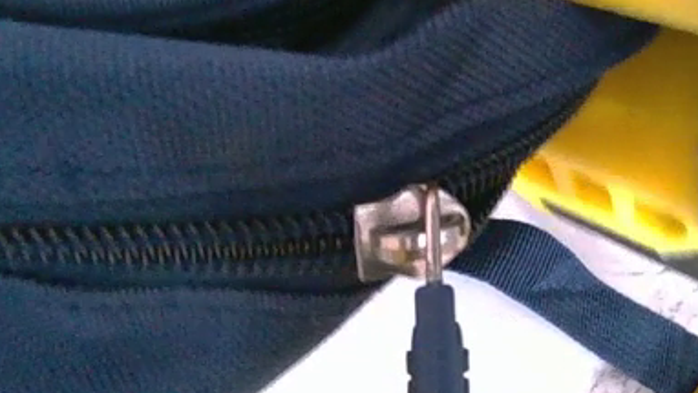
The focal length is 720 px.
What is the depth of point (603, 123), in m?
0.12
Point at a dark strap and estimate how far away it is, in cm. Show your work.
Location: (519, 258)
Endpoints: (568, 336), (602, 282)
Size in the image = √((602 − 568)² + (336 − 282)²) = 64 px
Actual size ≈ 1.8 cm
Depth = focal length × actual size ÷ size in the image = 720 × 1.8 ÷ 64 = 20.2 cm
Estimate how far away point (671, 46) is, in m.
0.11
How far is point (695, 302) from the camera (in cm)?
23.2
